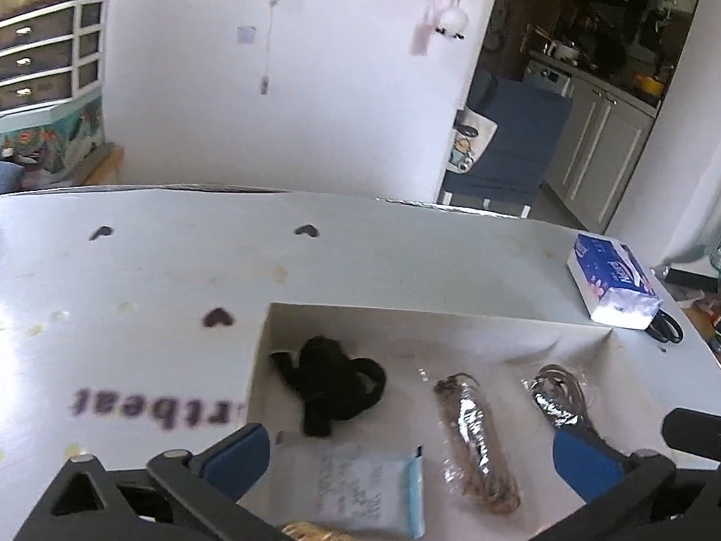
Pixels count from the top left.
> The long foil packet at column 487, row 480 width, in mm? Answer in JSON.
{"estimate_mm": 37}
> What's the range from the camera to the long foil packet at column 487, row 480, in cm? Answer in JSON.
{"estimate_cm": 29.1}
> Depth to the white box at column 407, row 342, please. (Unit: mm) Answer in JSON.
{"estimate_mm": 360}
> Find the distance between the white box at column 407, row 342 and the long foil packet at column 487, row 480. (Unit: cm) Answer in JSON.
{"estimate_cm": 13.2}
